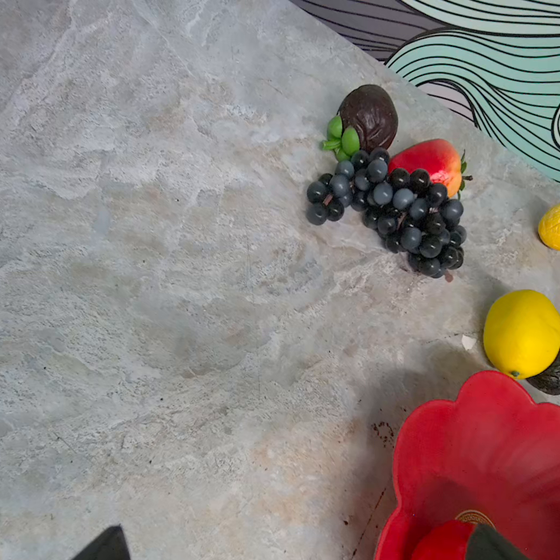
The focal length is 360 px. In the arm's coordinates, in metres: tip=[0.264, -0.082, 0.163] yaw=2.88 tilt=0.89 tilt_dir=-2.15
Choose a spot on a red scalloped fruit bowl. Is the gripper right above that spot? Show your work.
Red scalloped fruit bowl: at (497, 454)
Going straight down, the gripper lands at: (201, 507)
Error right in the picture ~ 0.251 m
Error up in the picture ~ 0.035 m
Picture right, in the arm's axes = (cos(yaw), sin(yaw)) = (cos(2.88), sin(2.88)) = (-0.966, 0.259)
Picture up, in the arm's axes = (-sin(yaw), cos(yaw)) = (-0.259, -0.966)
Move = error right * picture right + error up * picture up = 0.251 * (-0.966, 0.259) + 0.035 * (-0.259, -0.966) = (-0.252, 0.031) m
Target = tip + move = (0.264, -0.082) + (-0.252, 0.031) = (0.012, -0.051) m
Length of the move = sqrt((-0.252)**2 + 0.031**2) = 0.254 m
Lined up (within 0.02 m)? 0.254 >= 0.02, so no
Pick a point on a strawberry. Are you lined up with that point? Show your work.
Strawberry: at (432, 156)
Going straight down, the gripper lands at: (201, 507)
Error right in the picture ~ 0.192 m
Error up in the picture ~ 0.298 m
Picture right, in the arm's axes = (cos(yaw), sin(yaw)) = (cos(2.88), sin(2.88)) = (-0.966, 0.259)
Picture up, in the arm's axes = (-sin(yaw), cos(yaw)) = (-0.259, -0.966)
Move = error right * picture right + error up * picture up = 0.192 * (-0.966, 0.259) + 0.298 * (-0.259, -0.966) = (-0.263, -0.238) m
Target = tip + move = (0.264, -0.082) + (-0.263, -0.238) = (0.001, -0.320) m
Length of the move = sqrt((-0.263)**2 + (-0.238)**2) = 0.355 m
Lined up (within 0.02 m)? 0.355 >= 0.02, so no
